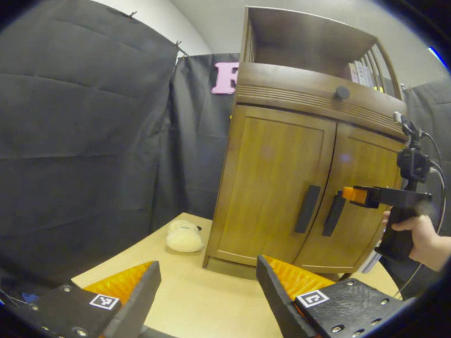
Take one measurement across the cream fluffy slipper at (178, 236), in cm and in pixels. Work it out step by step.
Real size ≈ 13.2 cm
Edges: (166, 236), (201, 236)
Apparent size = 201 − 166 = 35 px
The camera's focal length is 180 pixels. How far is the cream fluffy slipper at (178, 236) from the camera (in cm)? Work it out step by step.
Distance from the camera = focal length × real size / apparent size = 180 × 13.2 / 35 = 67.9 cm
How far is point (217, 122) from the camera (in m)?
1.244
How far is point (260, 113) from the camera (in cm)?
40.1
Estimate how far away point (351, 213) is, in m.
0.350
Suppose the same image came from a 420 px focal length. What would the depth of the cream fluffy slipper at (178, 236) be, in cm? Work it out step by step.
Distance from the camera = focal length × real size / apparent size = 420 × 13.2 / 35 = 158.4 cm
